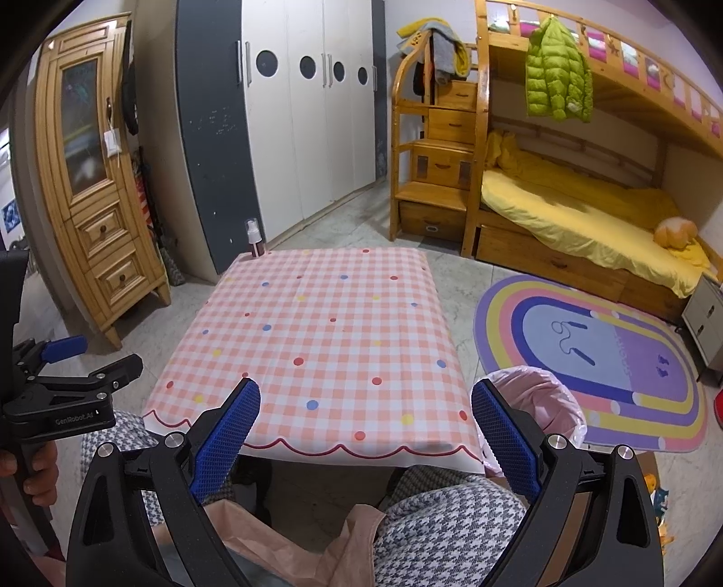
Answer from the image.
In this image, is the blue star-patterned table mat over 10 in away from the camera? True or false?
I can't find the blue star-patterned table mat in this picture.

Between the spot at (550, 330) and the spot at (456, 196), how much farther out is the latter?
Subtracting the depth of the spot at (550, 330) from that of the spot at (456, 196) gives 18.6 in.

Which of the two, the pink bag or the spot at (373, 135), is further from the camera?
As for the pink bag and the spot at (373, 135), the farther away is the spot at (373, 135).

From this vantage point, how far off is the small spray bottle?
The camera is separated from the small spray bottle by 24.1 in.

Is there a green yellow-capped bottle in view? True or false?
False.

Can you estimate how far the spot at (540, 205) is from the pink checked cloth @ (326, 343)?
The Euclidean distance from the pink checked cloth @ (326, 343) to the spot at (540, 205) measures 53.0 in.

